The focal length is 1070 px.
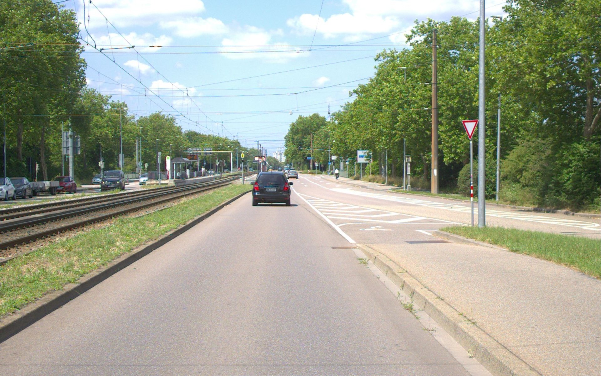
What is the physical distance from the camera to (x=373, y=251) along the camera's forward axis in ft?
65.4

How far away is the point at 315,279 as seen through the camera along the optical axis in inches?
596

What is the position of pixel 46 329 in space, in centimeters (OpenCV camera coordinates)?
(-239, 137, 1014)

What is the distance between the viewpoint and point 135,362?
28.0 feet

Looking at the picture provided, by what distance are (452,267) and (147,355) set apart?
726 centimetres

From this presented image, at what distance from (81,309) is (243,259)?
6972mm

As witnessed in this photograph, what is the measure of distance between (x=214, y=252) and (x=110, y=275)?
519cm

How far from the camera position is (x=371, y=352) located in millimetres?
9062

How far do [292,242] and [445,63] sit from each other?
183ft

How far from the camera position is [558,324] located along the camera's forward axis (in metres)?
9.56

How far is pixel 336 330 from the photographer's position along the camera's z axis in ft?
33.6

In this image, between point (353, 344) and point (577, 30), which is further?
point (577, 30)

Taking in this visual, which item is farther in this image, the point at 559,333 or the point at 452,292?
the point at 452,292

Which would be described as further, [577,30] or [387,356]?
[577,30]

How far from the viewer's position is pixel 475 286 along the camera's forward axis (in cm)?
1277

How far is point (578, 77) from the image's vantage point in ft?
163

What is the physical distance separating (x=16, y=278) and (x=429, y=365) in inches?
274

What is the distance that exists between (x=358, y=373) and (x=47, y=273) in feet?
21.9

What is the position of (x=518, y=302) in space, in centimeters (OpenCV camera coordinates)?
(229, 122, 1115)

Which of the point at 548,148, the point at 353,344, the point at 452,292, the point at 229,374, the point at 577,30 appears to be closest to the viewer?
the point at 229,374

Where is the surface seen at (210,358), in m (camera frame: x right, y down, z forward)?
(-0.71, 1.40, 8.65)

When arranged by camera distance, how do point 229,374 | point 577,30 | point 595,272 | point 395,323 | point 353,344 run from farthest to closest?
point 577,30, point 595,272, point 395,323, point 353,344, point 229,374

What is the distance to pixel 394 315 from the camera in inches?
445
